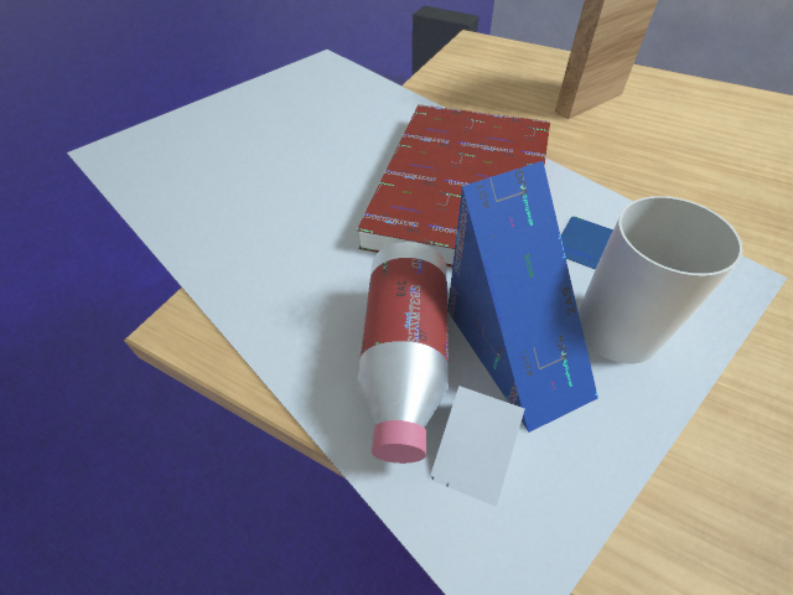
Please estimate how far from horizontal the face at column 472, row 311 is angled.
90 deg
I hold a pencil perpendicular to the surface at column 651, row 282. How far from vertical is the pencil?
89 deg
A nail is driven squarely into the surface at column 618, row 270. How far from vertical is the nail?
89 deg
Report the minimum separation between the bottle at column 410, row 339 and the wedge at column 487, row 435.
6 millimeters
